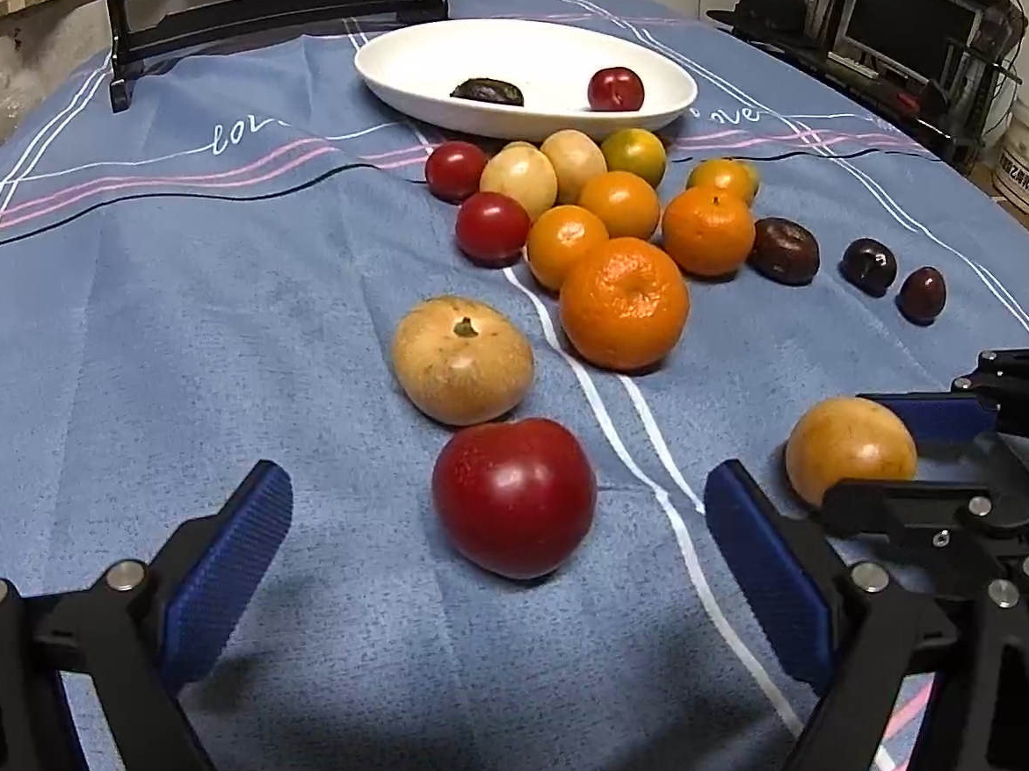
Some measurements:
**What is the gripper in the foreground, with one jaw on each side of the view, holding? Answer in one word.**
Nothing

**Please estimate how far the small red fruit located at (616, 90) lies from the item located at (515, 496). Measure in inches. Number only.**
11.6

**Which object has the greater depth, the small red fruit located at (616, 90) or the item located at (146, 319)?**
small red fruit

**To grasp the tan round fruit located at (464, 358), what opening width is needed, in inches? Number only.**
1.8

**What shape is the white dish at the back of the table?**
A shallow oval

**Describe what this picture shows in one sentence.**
Red, tan, orange and dark fruits are spread over a blue patterned cloth near a white dish, with the dark jaws of a gripper in the foreground and part of another gripper at the right.

